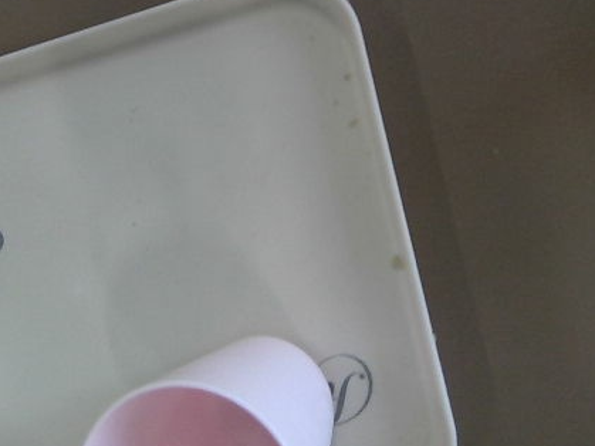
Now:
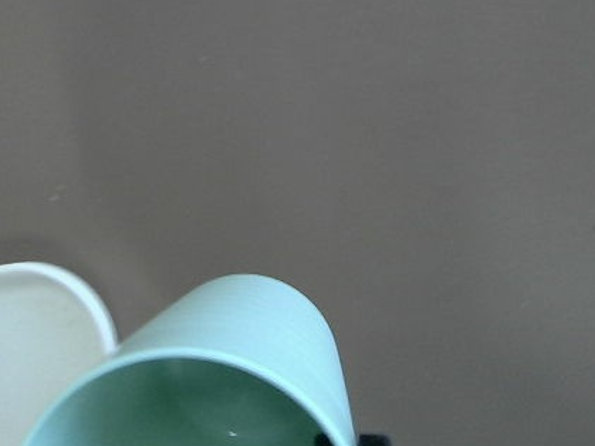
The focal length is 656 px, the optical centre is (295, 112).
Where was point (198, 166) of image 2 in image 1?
out of view
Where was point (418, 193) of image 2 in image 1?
out of view
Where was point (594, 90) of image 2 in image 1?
out of view
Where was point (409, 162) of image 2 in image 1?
out of view
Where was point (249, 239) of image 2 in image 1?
out of view
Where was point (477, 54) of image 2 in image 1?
out of view
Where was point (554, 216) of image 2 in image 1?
out of view
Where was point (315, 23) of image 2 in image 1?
out of view
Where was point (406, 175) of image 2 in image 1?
out of view
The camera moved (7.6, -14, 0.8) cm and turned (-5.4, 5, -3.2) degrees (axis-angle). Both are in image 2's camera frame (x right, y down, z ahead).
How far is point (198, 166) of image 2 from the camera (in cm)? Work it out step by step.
Same point in image 1: out of view, so can't triangulate
Depth ≈ 25.1 cm
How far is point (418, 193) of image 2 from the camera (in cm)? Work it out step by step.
Same point in image 1: out of view, so can't triangulate
Depth ≈ 23.7 cm
